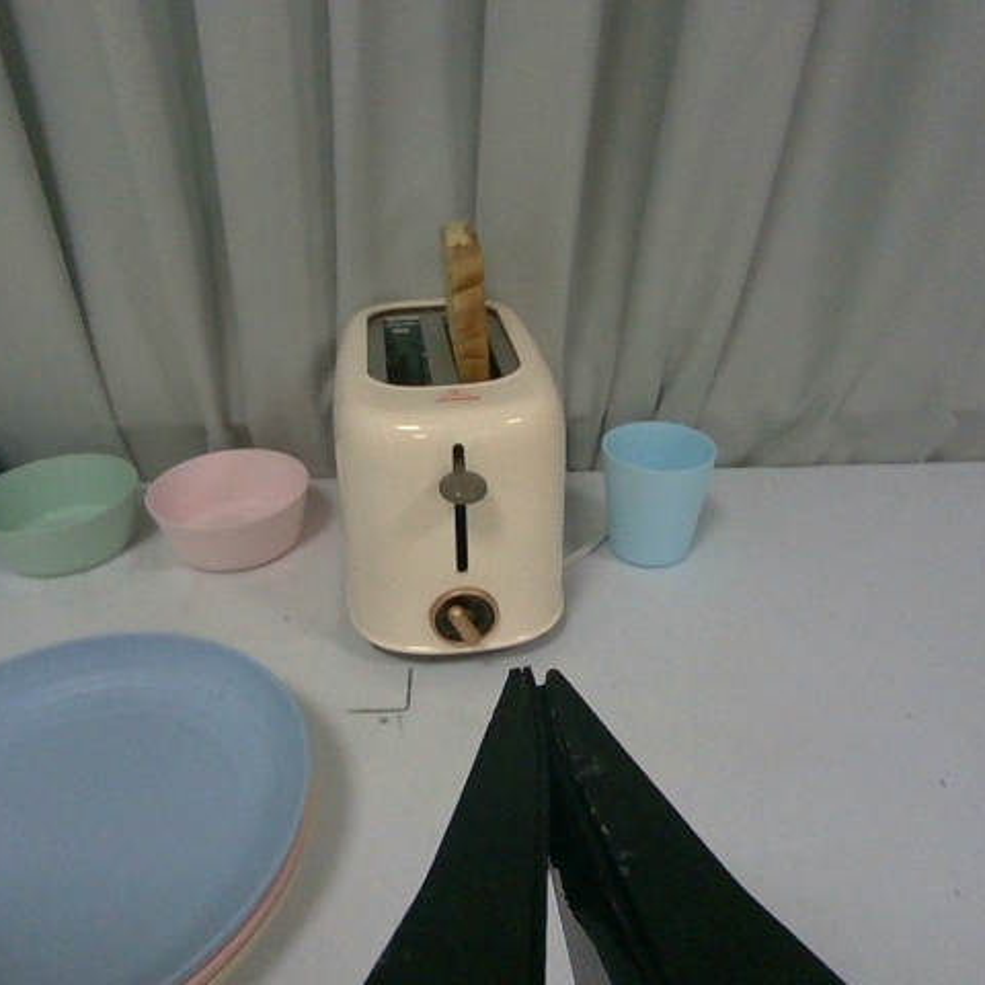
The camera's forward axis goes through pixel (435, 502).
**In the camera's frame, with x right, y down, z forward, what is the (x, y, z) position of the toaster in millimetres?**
(8, -19, 427)

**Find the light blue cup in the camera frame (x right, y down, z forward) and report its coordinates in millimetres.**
(146, 25, 565)

